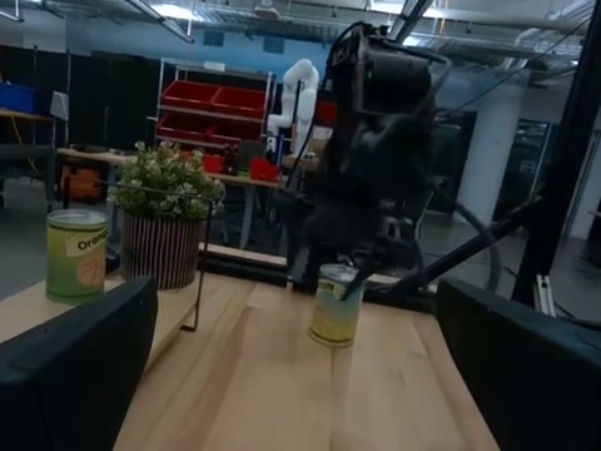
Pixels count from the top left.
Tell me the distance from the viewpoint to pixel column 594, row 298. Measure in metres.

Looks like 3.870m.

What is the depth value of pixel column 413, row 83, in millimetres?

Its depth is about 423mm.

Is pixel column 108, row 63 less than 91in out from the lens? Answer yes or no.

no

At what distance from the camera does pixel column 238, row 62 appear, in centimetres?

I'd estimate 552.4cm.

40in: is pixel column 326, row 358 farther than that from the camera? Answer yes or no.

no

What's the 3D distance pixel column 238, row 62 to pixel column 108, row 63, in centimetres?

Approximately 178.9cm.

